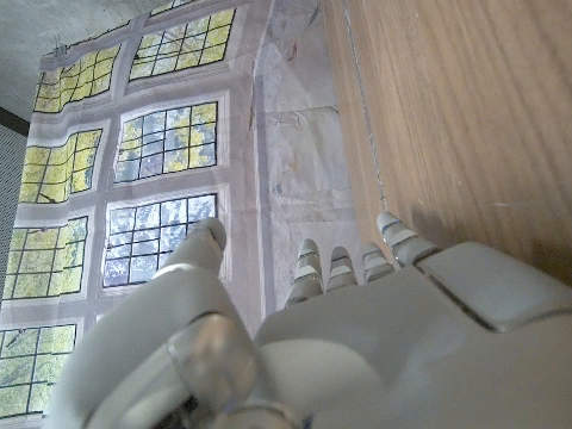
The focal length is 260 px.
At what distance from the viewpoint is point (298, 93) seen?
2.134ft

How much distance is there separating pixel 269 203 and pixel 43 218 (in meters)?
0.627

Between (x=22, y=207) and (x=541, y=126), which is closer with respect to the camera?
(x=541, y=126)

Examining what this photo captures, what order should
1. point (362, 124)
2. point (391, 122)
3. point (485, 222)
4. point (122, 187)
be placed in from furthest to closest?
point (122, 187), point (362, 124), point (391, 122), point (485, 222)

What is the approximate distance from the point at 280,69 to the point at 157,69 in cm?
35.3

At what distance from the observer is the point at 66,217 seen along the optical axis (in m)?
0.723

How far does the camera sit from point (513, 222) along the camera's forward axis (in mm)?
95

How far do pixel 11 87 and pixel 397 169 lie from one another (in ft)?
5.630

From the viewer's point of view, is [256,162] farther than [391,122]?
Yes

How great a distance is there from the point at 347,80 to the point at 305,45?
12.48 inches

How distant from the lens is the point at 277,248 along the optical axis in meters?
0.554

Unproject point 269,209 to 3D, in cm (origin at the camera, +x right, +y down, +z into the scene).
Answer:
(-3.3, -1.0, 57.9)

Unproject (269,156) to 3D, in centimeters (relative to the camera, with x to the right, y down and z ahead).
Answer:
(-3.5, -12.1, 61.3)

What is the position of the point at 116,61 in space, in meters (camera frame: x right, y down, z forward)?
(-0.500, -0.416, 0.822)

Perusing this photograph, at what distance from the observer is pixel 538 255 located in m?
0.085

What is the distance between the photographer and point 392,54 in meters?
0.203

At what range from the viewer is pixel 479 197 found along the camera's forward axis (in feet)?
0.374

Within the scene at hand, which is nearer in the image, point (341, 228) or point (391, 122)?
point (391, 122)

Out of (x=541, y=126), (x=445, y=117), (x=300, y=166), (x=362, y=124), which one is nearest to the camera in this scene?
(x=541, y=126)

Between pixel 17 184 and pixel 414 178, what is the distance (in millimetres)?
1746

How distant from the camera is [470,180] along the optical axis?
11.9 centimetres

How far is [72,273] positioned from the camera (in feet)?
2.137

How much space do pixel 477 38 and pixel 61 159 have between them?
39.23 inches
